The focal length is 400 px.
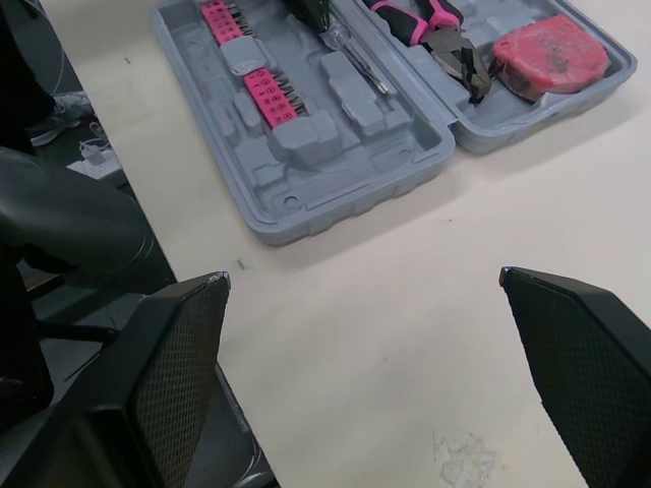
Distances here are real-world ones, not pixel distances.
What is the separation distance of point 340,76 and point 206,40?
9.9cm

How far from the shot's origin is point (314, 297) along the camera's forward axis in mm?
196

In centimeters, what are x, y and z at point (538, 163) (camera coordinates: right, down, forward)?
(12.1, -5.0, 22.9)

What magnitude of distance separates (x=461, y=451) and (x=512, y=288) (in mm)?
104

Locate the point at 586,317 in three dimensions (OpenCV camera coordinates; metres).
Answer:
(0.045, 0.012, 0.070)

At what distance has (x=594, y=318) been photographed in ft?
0.224

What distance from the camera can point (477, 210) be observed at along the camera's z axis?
0.708 ft

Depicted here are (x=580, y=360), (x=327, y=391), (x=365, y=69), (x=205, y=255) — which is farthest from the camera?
(x=365, y=69)

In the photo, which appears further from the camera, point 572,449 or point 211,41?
point 211,41

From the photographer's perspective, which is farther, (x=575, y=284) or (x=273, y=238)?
(x=273, y=238)

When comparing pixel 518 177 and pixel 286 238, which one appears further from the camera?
pixel 518 177

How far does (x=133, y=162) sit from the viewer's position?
0.771ft

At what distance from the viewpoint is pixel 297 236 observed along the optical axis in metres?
0.204

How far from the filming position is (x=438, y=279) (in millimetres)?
199

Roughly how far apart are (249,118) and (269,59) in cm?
4.8

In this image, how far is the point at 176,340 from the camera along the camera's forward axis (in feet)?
0.227

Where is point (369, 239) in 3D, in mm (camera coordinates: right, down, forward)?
(21, -5, 209)

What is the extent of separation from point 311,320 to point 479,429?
88 millimetres

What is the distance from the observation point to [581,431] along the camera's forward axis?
0.072m

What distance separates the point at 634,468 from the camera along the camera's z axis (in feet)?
0.198

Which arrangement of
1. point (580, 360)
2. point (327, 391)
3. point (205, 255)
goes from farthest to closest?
point (205, 255) → point (327, 391) → point (580, 360)

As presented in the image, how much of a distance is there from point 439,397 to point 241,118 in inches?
7.17

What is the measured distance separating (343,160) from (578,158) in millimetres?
138
